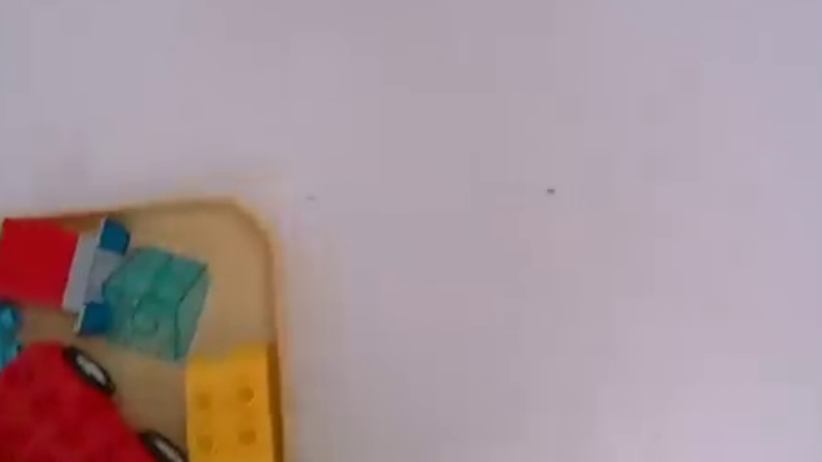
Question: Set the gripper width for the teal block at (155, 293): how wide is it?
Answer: approx. 40 millimeters

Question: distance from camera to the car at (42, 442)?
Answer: approx. 270 millimeters

